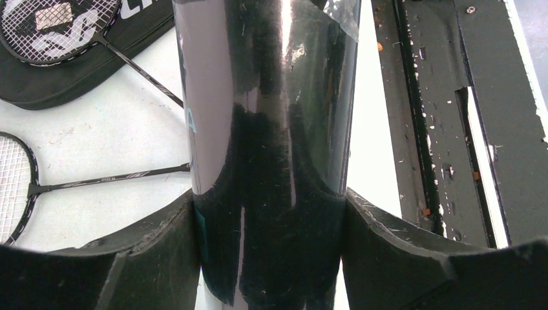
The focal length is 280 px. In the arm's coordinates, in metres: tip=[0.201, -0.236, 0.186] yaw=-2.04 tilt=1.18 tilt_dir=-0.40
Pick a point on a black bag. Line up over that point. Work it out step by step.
Black bag: at (37, 87)
Spot straight below the gripper: (272, 189)
Gap right in the image ≈ -0.371 m
Gap up in the image ≈ 0.185 m
Image right, in the arm's axes = (cos(yaw), sin(yaw)) = (cos(-2.04), sin(-2.04)) = (-0.452, -0.892)
Image up, in the arm's axes = (-sin(yaw), cos(yaw)) = (0.892, -0.452)
Move = gap right × image right + gap up × image up = -0.371 × (-0.452, -0.892) + 0.185 × (0.892, -0.452) = (0.333, 0.247) m
Goal = tip + move = (0.201, -0.236) + (0.333, 0.247) = (0.534, 0.011) m
Length of the move = √(0.333² + 0.247²) = 0.415 m
Lined up to begin with (within 0.02 m)? 0.415 ≥ 0.02, so no
